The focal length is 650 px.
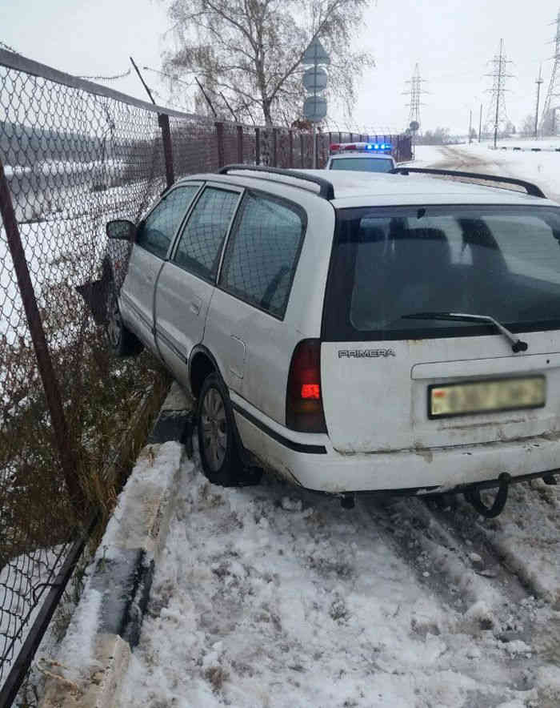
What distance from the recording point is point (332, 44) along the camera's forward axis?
29.5 metres

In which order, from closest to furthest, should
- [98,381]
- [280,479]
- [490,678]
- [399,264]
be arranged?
[490,678] < [399,264] < [280,479] < [98,381]

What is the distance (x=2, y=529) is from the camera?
3.32 metres

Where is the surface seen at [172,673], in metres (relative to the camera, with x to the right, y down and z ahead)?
(-0.39, 1.15, 2.36)

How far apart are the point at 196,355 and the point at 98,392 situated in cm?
135

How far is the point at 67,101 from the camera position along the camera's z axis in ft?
14.0

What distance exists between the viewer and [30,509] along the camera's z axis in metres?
3.21

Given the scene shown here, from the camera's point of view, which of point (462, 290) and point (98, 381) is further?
point (98, 381)

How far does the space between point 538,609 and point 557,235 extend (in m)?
1.74

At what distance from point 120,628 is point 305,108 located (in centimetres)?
1353

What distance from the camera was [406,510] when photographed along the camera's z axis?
346 cm

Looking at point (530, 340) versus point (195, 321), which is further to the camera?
point (195, 321)

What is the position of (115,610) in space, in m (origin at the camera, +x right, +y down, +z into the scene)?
(-0.62, 0.97, 2.48)

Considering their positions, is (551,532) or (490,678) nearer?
(490,678)

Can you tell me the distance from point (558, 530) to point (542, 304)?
3.80 feet

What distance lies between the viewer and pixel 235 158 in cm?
1230

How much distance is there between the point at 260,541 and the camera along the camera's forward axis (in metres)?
3.15

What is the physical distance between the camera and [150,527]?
2.98 m

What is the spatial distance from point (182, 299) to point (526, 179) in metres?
25.6

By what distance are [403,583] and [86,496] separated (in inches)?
63.9

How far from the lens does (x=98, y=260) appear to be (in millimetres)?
5852

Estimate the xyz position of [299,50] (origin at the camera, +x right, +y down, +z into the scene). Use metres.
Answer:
(0.87, -13.41, 28.97)

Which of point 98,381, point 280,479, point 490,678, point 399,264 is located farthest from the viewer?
point 98,381
